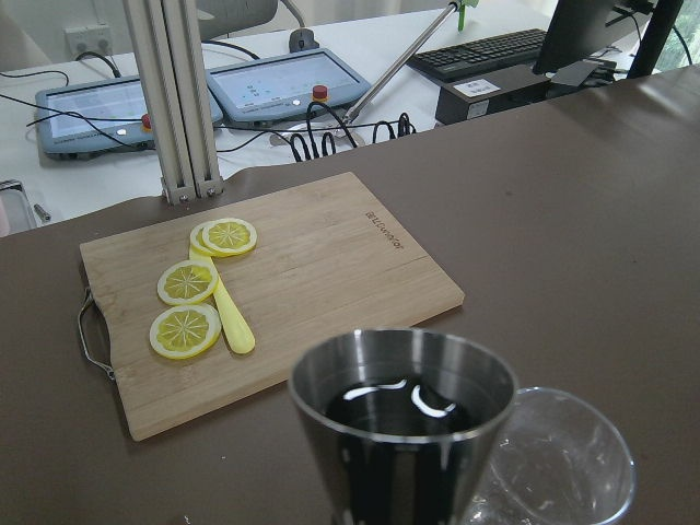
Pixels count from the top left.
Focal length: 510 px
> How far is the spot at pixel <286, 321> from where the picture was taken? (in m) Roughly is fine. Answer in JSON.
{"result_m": 0.48}
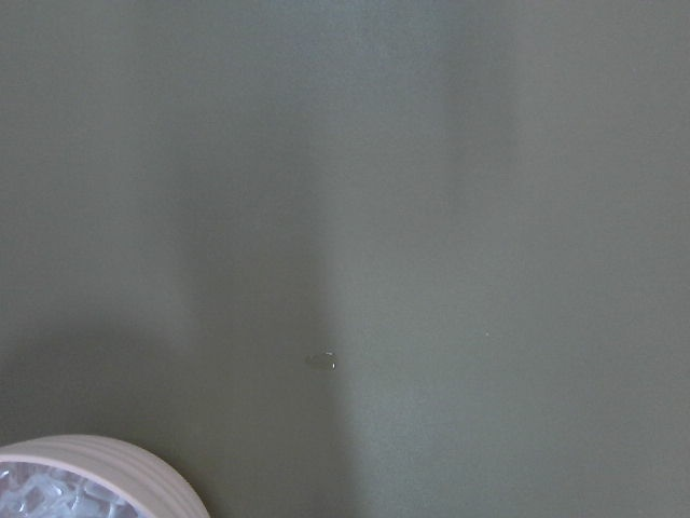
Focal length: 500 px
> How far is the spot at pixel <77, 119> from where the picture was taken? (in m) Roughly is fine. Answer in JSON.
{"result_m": 0.34}
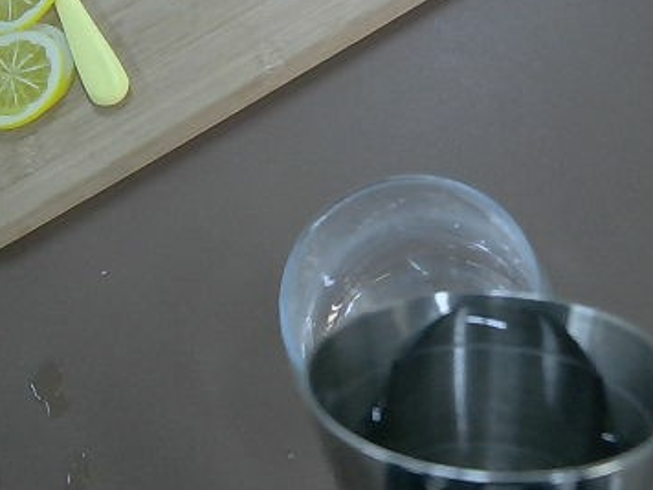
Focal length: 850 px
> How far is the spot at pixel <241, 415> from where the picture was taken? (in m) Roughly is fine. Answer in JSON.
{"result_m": 0.40}
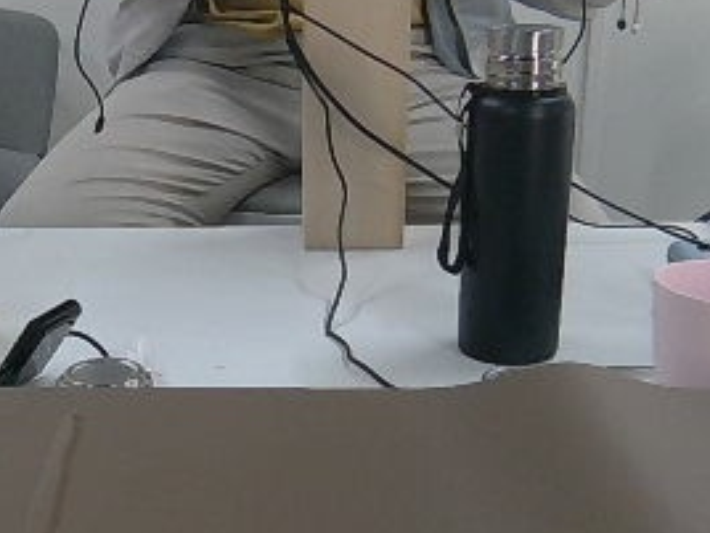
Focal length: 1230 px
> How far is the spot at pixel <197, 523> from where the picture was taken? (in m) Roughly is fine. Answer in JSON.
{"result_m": 0.43}
